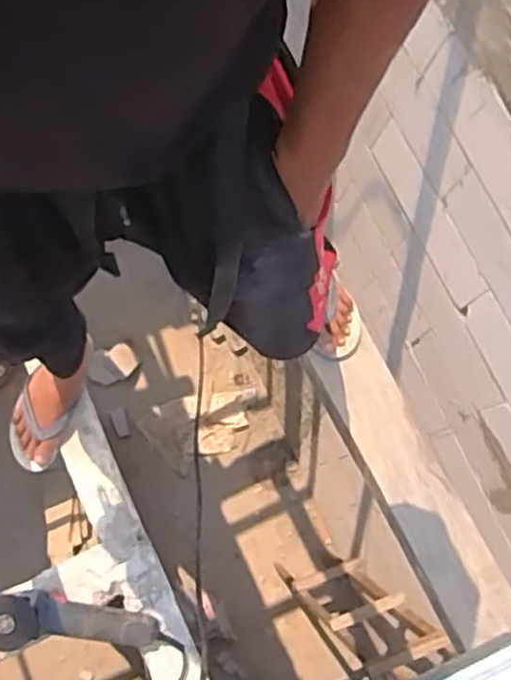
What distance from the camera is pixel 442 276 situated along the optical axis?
2.411 metres

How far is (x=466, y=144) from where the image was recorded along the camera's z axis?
2.042m

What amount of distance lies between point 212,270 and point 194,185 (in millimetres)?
79

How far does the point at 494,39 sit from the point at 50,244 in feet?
5.100

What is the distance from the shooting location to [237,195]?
54.4cm

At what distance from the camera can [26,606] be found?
1.147m

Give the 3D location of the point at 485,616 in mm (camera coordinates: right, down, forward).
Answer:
(373, 462, 1262)

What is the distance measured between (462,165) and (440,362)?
0.781 m

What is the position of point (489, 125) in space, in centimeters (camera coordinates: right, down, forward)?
(58.3, -55.3, 192.8)

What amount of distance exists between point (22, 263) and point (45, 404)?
0.711 m

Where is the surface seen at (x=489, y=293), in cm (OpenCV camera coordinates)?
(66.7, -13.8, 221.2)

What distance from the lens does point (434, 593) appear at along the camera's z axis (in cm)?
126.5

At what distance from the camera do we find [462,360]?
98.21 inches

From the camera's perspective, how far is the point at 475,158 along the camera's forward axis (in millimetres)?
2030

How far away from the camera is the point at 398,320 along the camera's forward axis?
2759 millimetres

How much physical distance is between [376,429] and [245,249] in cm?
79.8

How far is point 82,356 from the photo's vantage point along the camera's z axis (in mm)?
1194

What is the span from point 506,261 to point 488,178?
9.24 inches
